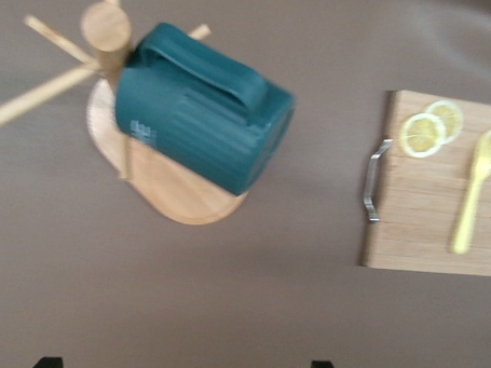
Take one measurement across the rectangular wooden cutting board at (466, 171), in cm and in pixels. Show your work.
True size ~ 23.8 cm
Edges: (459, 273), (472, 102)
Apparent size = sqrt((472 - 459)**2 + (273 - 102)**2) = 171 px
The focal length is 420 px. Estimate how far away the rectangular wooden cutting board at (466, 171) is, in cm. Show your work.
Distance from the camera = focal length * true size / apparent size = 420 * 23.8 / 171 = 58.5 cm
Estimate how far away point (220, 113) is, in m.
0.24
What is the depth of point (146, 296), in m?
0.54
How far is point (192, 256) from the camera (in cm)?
54.1
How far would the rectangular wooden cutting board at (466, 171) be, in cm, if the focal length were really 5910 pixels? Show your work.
Distance from the camera = focal length * true size / apparent size = 5910 * 23.8 / 171 = 822.6 cm
